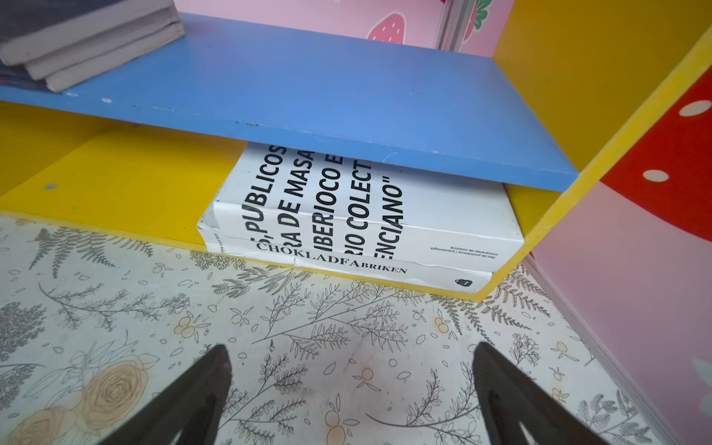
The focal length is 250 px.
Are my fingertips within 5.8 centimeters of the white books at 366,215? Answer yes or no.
no
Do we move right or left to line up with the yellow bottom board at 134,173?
Pretty sure it's left.
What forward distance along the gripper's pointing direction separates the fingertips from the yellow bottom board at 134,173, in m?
That'd be 0.230 meters.
